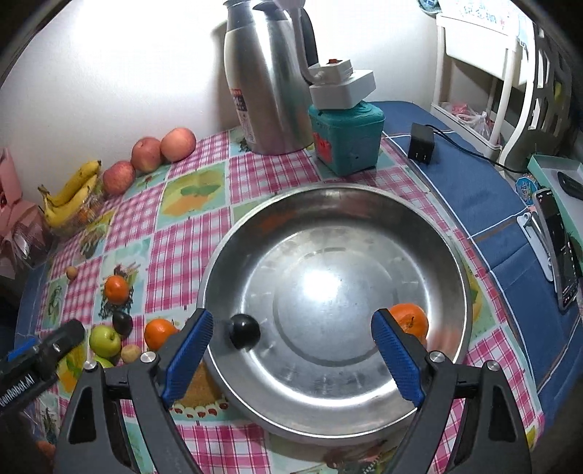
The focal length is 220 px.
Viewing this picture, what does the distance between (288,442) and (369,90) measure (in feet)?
1.294

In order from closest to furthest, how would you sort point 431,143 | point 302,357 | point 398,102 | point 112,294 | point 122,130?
point 302,357 < point 112,294 < point 431,143 < point 122,130 < point 398,102

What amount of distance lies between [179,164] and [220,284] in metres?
0.317

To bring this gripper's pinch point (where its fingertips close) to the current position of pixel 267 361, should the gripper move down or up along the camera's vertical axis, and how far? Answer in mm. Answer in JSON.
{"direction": "down", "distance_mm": 58}

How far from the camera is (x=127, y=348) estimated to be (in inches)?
6.82

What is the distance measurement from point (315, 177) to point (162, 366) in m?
0.278

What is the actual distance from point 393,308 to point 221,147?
0.394 meters

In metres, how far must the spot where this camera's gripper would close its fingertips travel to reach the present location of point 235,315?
0.076

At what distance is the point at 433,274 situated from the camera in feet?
0.588

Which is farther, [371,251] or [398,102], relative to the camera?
[398,102]

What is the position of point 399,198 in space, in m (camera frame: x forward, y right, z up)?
(0.204, 0.111, 0.053)

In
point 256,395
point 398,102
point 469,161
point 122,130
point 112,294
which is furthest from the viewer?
point 398,102

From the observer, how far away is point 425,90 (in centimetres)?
40.2

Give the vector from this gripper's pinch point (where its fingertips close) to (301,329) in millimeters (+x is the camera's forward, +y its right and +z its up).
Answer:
(57, 9, -32)

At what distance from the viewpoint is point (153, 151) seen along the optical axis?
1.193ft

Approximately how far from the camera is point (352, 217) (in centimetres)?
23.1

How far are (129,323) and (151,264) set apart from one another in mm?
85

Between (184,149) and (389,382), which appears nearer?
(389,382)

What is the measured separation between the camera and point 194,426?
0.144 m

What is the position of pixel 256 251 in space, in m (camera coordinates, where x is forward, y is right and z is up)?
(0.227, -0.034, 0.000)

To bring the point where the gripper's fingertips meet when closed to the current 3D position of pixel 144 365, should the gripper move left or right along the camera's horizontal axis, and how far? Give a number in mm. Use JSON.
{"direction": "left", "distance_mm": 54}

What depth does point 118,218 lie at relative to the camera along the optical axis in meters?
0.323

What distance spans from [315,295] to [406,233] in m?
0.111

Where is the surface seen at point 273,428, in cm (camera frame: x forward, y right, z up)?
(11.6, -1.1, -12.1)

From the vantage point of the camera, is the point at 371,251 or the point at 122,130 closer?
the point at 371,251

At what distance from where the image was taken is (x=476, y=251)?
192 mm

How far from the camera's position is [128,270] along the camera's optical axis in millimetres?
254
